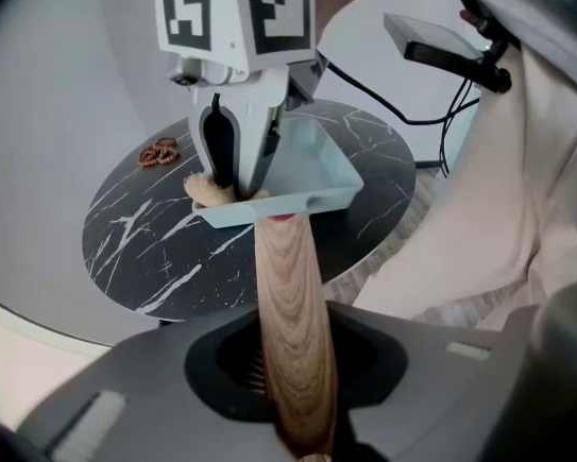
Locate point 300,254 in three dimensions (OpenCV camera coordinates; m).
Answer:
(0.007, 0.014, 0.098)

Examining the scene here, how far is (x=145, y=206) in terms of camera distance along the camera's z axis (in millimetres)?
203

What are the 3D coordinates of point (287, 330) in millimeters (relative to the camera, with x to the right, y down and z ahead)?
(-1, 48, 71)

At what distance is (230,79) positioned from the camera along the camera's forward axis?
0.075 meters

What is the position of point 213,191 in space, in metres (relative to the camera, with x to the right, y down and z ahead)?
(-0.068, -0.035, 0.135)

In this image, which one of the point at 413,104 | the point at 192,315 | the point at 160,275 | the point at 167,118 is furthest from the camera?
the point at 413,104

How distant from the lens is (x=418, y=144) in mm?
1095

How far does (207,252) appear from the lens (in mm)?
152

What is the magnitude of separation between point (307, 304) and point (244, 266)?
79 millimetres

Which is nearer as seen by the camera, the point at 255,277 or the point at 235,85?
the point at 235,85

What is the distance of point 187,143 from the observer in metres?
0.327

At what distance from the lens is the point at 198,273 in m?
0.139

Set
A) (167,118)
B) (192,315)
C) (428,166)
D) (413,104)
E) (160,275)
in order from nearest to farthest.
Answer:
(192,315) → (160,275) → (167,118) → (413,104) → (428,166)

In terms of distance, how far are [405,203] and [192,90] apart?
26.2 centimetres

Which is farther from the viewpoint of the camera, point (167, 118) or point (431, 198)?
point (431, 198)

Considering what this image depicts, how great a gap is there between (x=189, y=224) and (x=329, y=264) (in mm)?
163

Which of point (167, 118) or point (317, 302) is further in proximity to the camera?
point (167, 118)

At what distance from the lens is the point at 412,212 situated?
105.3cm

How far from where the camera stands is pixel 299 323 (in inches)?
2.89

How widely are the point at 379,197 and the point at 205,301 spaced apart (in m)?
0.217

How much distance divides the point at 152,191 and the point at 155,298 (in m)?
0.197

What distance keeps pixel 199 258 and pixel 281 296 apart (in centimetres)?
10.7

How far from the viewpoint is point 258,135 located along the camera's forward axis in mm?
108
